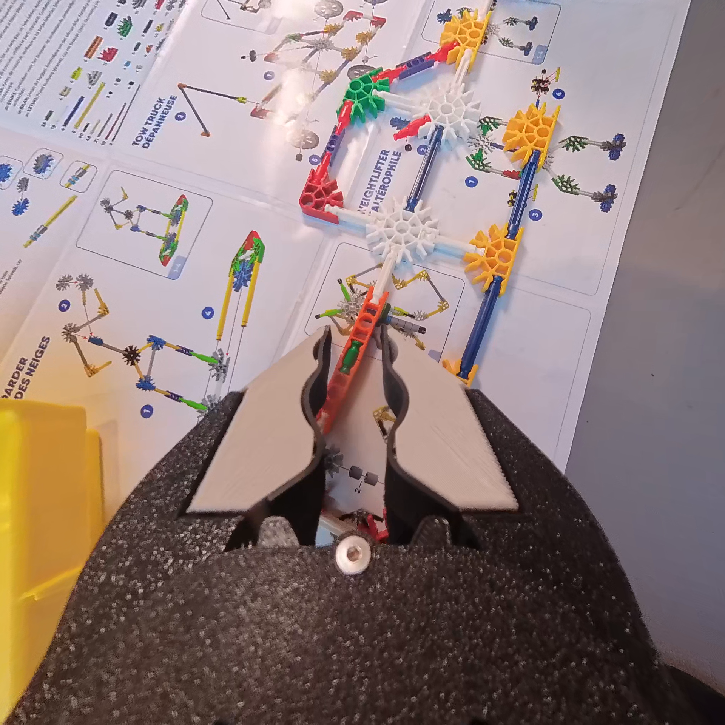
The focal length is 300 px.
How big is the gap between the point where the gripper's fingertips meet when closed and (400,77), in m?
0.156

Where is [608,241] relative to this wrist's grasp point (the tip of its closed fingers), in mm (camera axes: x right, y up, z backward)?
(126, 48, -4)

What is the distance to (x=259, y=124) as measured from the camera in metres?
0.180

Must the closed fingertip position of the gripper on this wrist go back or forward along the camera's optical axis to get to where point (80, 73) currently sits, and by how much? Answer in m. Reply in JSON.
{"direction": "forward", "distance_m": 0.041}

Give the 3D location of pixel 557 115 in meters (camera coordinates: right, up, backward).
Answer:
(0.105, 0.133, -0.164)

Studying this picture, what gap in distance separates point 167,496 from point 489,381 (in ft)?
0.441

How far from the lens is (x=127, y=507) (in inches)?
2.46

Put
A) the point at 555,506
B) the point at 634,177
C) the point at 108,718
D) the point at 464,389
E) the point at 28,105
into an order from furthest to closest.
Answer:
the point at 28,105, the point at 634,177, the point at 464,389, the point at 555,506, the point at 108,718

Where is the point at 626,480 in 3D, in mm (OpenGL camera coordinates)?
(119, -53, -137)

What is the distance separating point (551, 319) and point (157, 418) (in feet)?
0.667

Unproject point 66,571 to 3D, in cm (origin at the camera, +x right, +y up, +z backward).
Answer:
(-10.8, -7.6, -11.0)

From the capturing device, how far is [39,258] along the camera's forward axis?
6.76 inches

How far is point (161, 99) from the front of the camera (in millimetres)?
187

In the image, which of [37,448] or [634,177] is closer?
[37,448]

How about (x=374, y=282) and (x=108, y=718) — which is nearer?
(x=108, y=718)

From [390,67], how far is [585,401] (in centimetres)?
21.8

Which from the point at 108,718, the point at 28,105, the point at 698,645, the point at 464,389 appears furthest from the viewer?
the point at 28,105

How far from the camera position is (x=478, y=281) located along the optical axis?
0.508 feet

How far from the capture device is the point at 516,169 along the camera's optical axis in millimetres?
167

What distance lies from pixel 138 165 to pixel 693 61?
1.055ft

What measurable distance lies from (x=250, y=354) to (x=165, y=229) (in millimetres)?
90

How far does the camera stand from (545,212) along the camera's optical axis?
16.1 cm

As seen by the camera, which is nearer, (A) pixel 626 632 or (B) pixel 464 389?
(A) pixel 626 632

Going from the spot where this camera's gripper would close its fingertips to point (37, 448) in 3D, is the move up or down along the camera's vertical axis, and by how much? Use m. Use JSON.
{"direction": "down", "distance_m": 0.046}

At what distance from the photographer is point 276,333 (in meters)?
0.158

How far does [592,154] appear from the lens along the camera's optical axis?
165 mm

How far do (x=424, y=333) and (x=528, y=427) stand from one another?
6.6 cm
